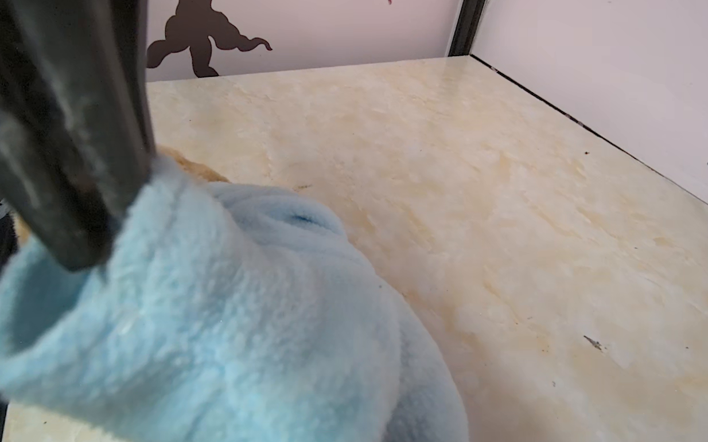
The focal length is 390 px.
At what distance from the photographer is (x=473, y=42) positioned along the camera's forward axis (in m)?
0.81

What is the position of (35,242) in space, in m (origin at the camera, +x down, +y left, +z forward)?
(0.003, 0.053, 0.059)

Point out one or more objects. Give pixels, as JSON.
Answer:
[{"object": "shirt", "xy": [238, 352]}]

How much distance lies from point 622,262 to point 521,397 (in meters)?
0.20

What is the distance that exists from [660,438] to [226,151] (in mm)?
447

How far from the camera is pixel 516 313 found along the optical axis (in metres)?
0.34

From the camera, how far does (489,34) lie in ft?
2.56

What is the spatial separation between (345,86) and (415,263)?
35.2 cm

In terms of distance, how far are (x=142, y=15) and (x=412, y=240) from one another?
0.32m

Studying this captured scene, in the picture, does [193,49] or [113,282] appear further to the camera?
[193,49]

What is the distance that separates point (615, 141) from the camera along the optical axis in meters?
0.61

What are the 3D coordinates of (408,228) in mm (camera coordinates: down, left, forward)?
(7, -52, 393)

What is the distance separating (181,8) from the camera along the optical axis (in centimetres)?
57.1

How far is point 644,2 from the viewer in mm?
561

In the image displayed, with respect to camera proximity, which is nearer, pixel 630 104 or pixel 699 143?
pixel 699 143

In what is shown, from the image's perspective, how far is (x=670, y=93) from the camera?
55.1 cm

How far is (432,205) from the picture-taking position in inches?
16.79

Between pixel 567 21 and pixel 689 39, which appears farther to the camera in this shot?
pixel 567 21
